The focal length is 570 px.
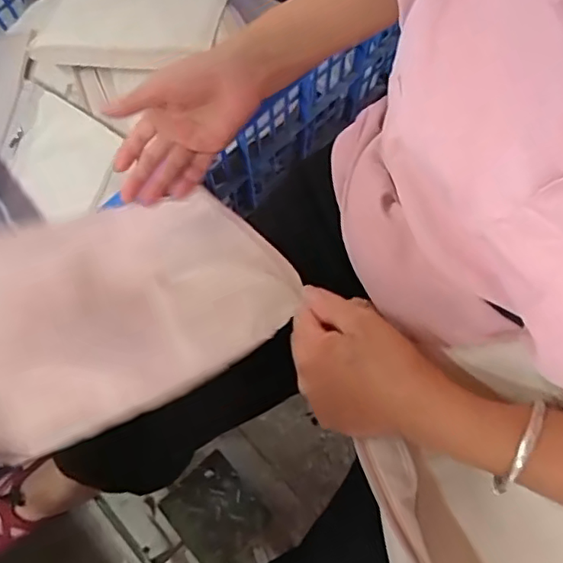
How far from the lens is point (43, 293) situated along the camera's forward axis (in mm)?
509

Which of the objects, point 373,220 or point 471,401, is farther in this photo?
point 373,220

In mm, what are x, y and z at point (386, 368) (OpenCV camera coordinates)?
(67, 55, 370)

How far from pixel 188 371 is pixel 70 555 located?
763mm

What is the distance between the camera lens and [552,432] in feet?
1.192

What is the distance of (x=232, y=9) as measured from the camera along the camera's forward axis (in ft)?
2.870

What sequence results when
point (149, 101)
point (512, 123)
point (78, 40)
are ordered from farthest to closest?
point (78, 40) → point (149, 101) → point (512, 123)

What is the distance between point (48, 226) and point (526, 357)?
18.39 inches

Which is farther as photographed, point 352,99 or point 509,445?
point 352,99

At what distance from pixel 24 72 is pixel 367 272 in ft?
2.290

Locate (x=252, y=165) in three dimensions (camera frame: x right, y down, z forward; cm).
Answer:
(-4.4, -17.5, 85.0)

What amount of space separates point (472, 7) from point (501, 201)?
0.297 feet

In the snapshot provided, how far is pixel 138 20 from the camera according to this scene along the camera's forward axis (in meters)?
0.838

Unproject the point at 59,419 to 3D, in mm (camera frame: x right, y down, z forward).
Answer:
(-151, 93, 392)

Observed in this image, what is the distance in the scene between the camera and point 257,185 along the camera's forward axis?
96.6 centimetres

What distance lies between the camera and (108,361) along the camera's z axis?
0.438 meters

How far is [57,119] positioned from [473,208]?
28.89 inches

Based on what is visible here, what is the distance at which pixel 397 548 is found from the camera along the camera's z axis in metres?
0.404

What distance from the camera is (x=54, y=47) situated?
2.751 feet

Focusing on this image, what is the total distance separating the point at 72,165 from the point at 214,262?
0.466 metres

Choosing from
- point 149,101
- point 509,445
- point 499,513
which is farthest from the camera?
point 149,101

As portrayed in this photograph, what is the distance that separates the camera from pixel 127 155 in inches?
21.25
